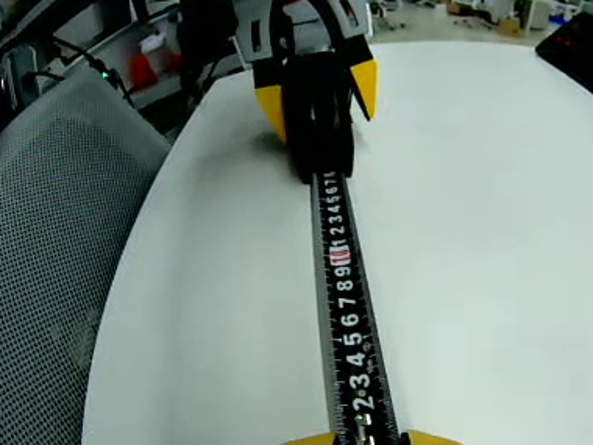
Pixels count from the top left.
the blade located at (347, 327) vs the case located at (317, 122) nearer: The blade.
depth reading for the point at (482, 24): 322.6 centimetres.
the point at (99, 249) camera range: 27.8 centimetres.
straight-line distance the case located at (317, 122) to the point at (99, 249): 22.9 centimetres.
